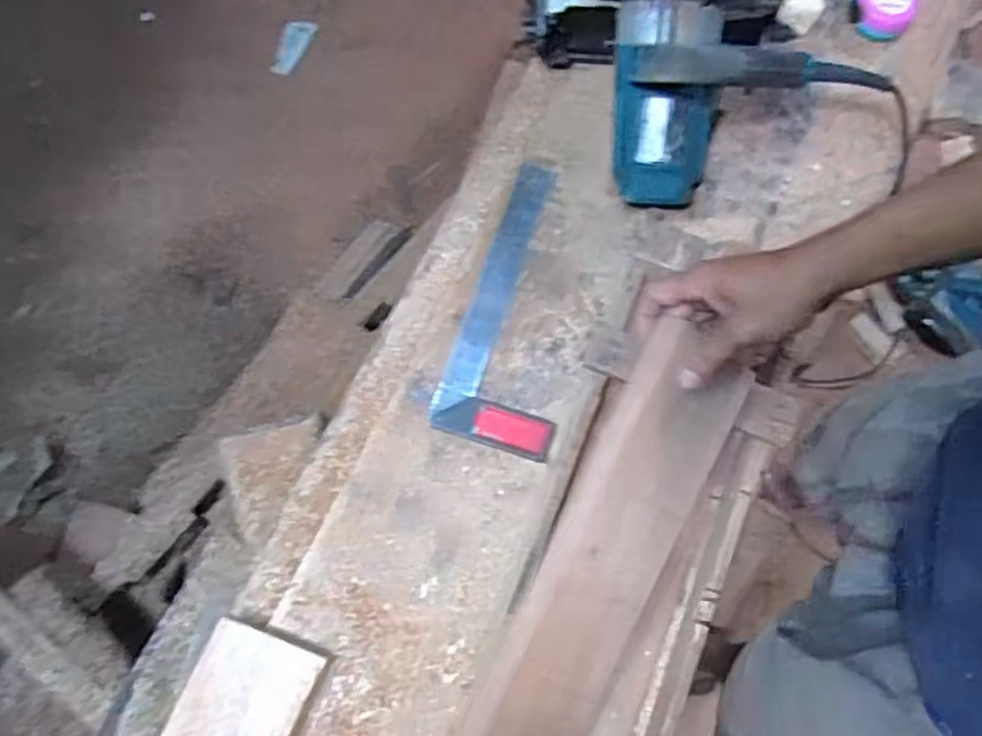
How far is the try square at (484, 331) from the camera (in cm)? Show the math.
Edge pixels: (550, 166), (461, 437)
Real size ≈ 29.0 cm
Apparent size = √((550 - 461)² + (437 - 166)²) = 285 px
Focal length ≈ 770 px
Depth = focal length · real size / apparent size = 770 · 29.0 / 285 = 78.4 cm
